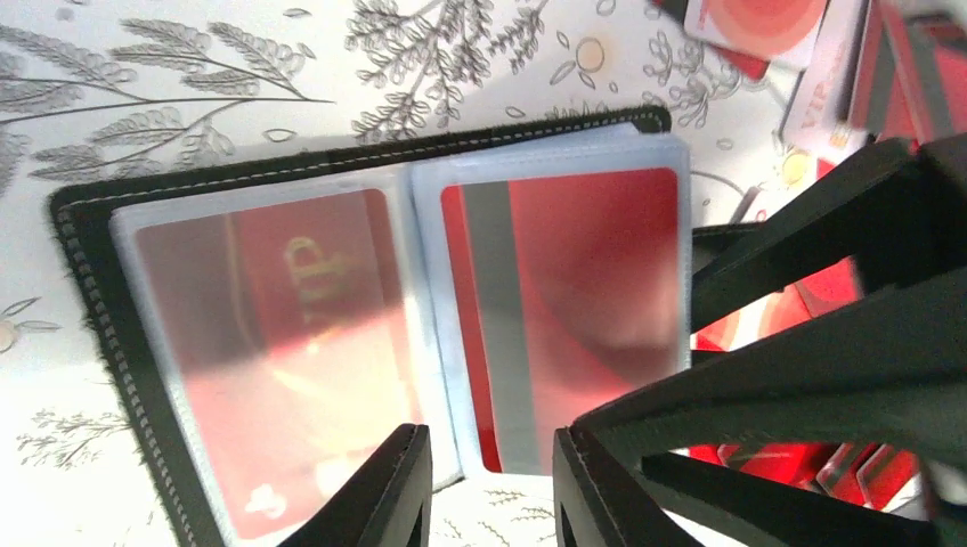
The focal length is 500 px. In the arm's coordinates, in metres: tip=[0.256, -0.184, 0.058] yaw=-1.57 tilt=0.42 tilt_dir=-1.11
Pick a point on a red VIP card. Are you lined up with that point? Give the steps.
Red VIP card: at (562, 242)
Going straight down, the gripper lands at: (433, 359)
Offset right in the picture ≈ 0.026 m
Offset up in the picture ≈ 0.035 m
Picture right, in the arm's axes = (cos(yaw), sin(yaw)) = (cos(-1.57), sin(-1.57)) = (0.001, -1.000)
Picture up, in the arm's axes = (-sin(yaw), cos(yaw)) = (1.000, 0.001)
Move = offset right * picture right + offset up * picture up = 0.026 * (0.001, -1.000) + 0.035 * (1.000, 0.001) = (0.035, -0.026) m
Goal = tip + move = (0.256, -0.184) + (0.035, -0.026) = (0.291, -0.210) m
Distance to move = sqrt(0.035^2 + (-0.026)^2) = 0.044 m
Lined up (within 0.02 m)? 0.044 >= 0.02, so no
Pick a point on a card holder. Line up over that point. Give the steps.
Card holder: at (86, 205)
Going straight down, the gripper lands at: (433, 359)
Offset right in the picture ≈ -0.073 m
Offset up in the picture ≈ 0.046 m
Picture right, in the arm's axes = (cos(yaw), sin(yaw)) = (cos(-1.57), sin(-1.57)) = (0.001, -1.000)
Picture up, in the arm's axes = (-sin(yaw), cos(yaw)) = (1.000, 0.001)
Move = offset right * picture right + offset up * picture up = -0.073 * (0.001, -1.000) + 0.046 * (1.000, 0.001) = (0.046, 0.073) m
Goal = tip + move = (0.256, -0.184) + (0.046, 0.073) = (0.302, -0.111) m
Distance to move = sqrt(0.046^2 + 0.073^2) = 0.086 m
Lined up already (within 0.02 m)? 0.086 >= 0.02, so no
